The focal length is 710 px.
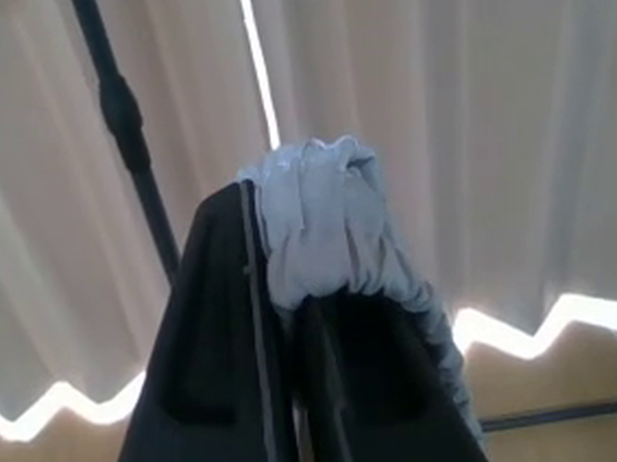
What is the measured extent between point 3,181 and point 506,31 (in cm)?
69.7

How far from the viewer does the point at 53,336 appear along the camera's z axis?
119.4 centimetres

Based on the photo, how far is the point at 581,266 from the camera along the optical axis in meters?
1.243

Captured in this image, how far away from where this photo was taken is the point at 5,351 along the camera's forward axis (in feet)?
3.936

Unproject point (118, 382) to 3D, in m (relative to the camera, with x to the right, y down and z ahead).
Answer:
(-0.363, 0.284, 1.290)

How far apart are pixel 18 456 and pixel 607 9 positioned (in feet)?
3.853

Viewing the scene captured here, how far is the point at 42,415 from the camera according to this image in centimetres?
128.8

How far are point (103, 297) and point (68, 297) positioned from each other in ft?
0.189

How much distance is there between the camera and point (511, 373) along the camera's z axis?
4.220 ft

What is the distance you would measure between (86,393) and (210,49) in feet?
2.431

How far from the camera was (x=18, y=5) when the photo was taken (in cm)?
77.9

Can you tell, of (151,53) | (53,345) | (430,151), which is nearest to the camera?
(151,53)

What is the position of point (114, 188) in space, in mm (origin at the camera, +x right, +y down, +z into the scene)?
(-277, -60, 963)

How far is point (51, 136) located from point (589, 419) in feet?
3.127

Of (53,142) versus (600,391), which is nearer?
(53,142)

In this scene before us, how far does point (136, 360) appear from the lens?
127.7 cm

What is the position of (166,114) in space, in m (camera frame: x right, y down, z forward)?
(-0.195, -0.157, 0.928)

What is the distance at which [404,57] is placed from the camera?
921 mm

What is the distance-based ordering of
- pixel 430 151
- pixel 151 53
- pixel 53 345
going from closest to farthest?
1. pixel 151 53
2. pixel 430 151
3. pixel 53 345

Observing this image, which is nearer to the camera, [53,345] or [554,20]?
[554,20]

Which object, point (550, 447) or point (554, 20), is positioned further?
point (550, 447)

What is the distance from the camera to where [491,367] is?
4.254ft

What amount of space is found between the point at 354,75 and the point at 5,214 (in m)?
0.534
